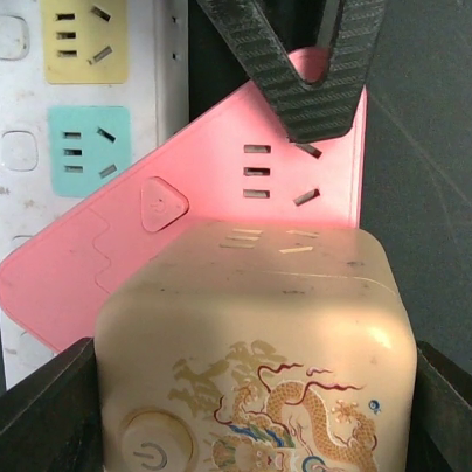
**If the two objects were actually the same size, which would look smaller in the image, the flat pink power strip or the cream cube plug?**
The flat pink power strip.

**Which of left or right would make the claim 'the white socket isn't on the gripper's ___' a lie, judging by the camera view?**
Left.

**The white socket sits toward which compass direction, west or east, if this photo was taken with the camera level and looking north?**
West.

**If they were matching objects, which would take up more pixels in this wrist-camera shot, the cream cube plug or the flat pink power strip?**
The cream cube plug.

